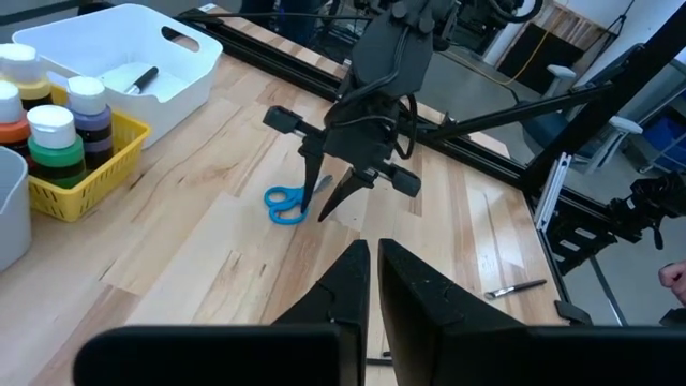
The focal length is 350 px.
Q: Holding the gripper still, which way must the scissors at (294, 193) be shifted, left or right as the camera sees it, to end up at the gripper?
A: right
Q: If the camera were level and pointing due south, would the yellow tray at (60, 203) be toward the east or west?
A: east
Q: Suppose you stand behind the camera facing the same way. Which shoulder, right or left, is the yellow tray at (60, 203) closer to?
A: left
